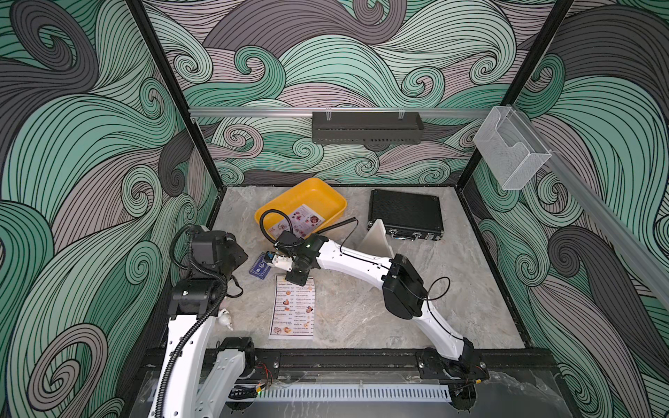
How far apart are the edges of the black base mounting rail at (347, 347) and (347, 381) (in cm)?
8.6
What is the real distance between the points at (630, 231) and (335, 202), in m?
0.865
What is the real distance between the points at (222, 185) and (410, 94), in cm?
94.3
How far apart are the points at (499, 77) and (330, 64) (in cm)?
59.6
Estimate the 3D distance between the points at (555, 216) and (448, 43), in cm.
63.3
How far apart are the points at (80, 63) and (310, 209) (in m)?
0.813
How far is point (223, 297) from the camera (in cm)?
49.3
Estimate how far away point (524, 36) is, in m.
0.791
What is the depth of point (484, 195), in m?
1.106
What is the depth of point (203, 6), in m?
0.746
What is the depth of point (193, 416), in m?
0.402
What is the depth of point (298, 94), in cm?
94.9
